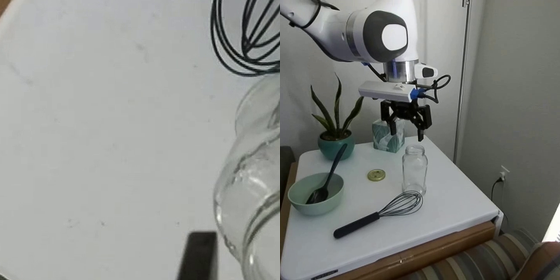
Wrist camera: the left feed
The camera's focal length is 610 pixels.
nearer to lens (the spot at pixel <171, 31> / the spot at pixel <4, 209>) = the spot at pixel <171, 31>
depth reading for the spot at pixel <32, 273> = 45.5cm
the spot at pixel <205, 172> depth estimate = 39.1cm
the spot at pixel <14, 96> z-depth = 41.0cm
the spot at pixel <32, 273> distance from the spot at pixel <171, 31> = 20.3cm
the spot at pixel <42, 170> camera depth = 42.3cm
